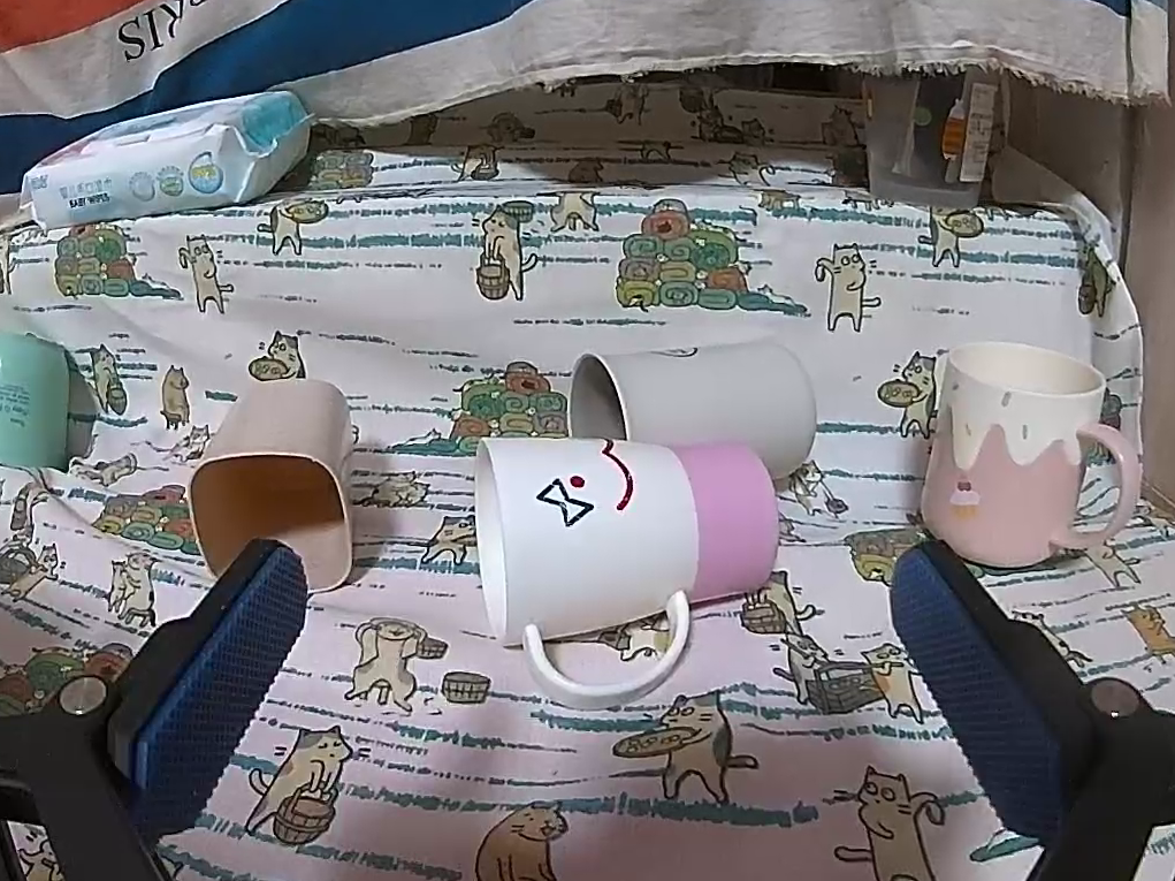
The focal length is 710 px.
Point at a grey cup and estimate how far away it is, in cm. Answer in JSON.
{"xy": [692, 411], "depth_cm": 32.7}
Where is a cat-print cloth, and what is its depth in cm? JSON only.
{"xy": [623, 726], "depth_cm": 21.4}
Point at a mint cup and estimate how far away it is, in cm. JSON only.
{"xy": [17, 411], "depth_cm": 35.1}
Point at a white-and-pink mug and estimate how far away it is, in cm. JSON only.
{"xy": [618, 531], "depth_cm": 23.6}
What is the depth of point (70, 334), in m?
0.409
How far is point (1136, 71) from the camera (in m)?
0.306
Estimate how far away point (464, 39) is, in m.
0.402
